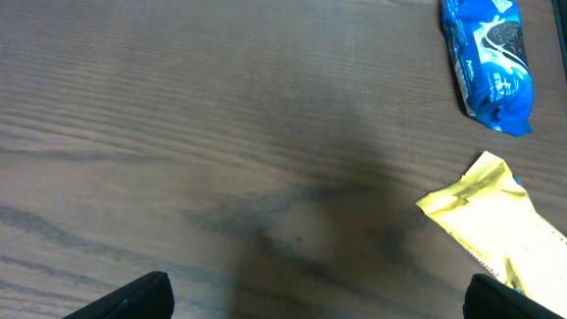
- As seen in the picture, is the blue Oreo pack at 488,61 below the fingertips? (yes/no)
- No.
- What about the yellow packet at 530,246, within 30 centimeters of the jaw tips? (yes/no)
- Yes.
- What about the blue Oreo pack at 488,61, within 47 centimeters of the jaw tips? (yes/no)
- Yes.
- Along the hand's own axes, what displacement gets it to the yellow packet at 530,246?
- Right: 11.7 centimeters, down: 3.8 centimeters, forward: 6.7 centimeters.
